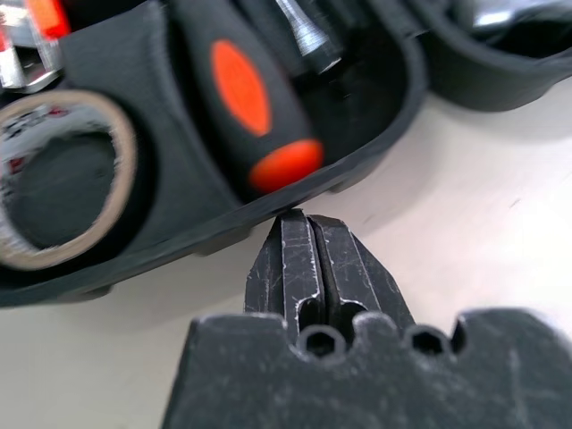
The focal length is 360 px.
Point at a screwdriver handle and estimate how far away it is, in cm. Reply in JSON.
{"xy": [271, 147], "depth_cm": 10.0}
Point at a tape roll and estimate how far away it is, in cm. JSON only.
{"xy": [40, 118], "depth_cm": 11.0}
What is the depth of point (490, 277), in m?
0.110
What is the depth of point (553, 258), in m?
0.111
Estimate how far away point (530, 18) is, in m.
0.109
